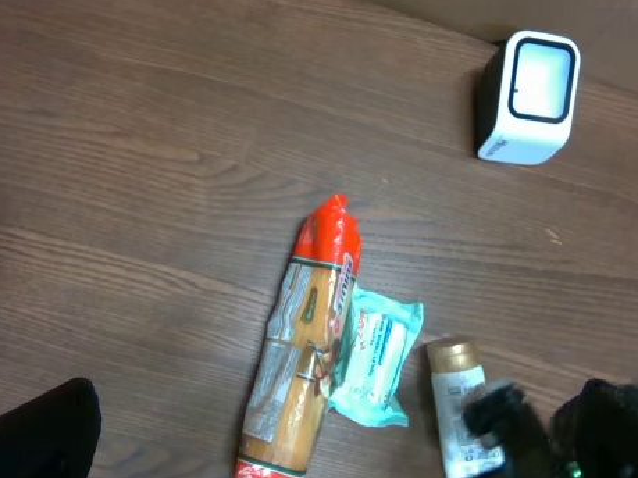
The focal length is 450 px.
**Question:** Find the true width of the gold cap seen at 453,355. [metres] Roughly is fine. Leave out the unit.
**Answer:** 0.05

